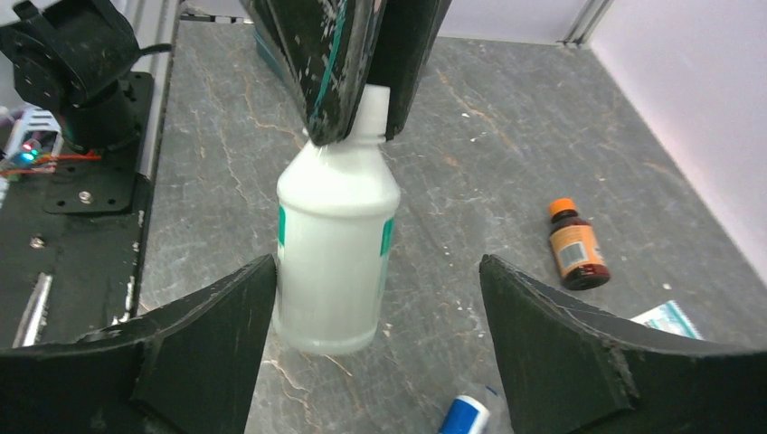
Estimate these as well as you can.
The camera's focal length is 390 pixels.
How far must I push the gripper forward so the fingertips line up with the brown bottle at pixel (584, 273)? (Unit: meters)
0.123 m

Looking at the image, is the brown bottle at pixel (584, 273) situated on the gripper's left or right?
Right

